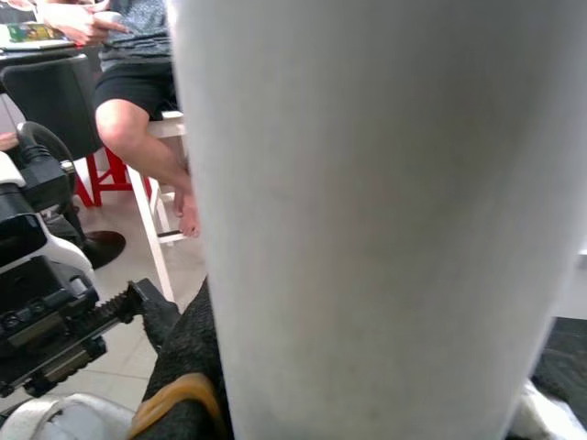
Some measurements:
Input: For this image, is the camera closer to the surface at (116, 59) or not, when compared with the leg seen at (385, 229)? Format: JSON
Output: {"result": false}
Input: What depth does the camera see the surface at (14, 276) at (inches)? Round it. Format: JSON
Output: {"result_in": 7}
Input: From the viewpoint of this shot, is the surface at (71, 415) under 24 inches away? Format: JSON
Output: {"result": true}
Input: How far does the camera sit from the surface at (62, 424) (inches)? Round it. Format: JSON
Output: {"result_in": 10}
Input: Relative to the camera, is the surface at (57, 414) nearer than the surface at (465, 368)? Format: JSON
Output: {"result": false}
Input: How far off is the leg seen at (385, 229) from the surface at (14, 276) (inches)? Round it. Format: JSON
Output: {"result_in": 8}
